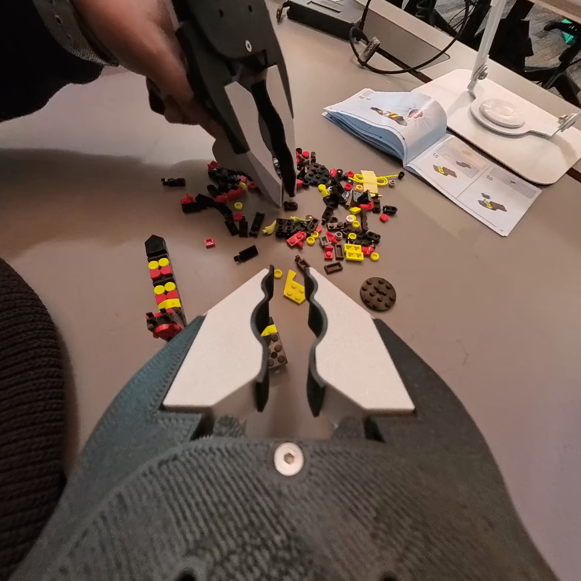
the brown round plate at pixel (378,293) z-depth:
218 mm
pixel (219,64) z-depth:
160 mm
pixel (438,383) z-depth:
70 mm
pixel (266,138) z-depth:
224 mm
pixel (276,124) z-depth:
213 mm
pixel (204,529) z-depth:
41 mm
